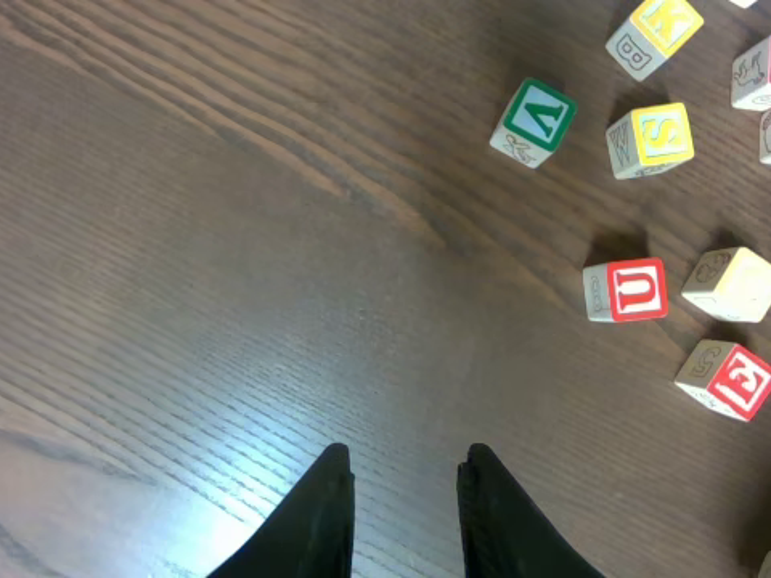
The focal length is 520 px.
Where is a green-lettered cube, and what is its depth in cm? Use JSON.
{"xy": [538, 113], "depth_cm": 26.3}
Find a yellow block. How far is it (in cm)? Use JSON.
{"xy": [660, 122], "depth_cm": 26.6}
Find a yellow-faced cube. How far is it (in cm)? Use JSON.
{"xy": [731, 288], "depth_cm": 26.5}
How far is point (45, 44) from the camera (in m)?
0.28
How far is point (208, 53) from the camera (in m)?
0.29
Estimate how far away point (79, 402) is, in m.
0.28
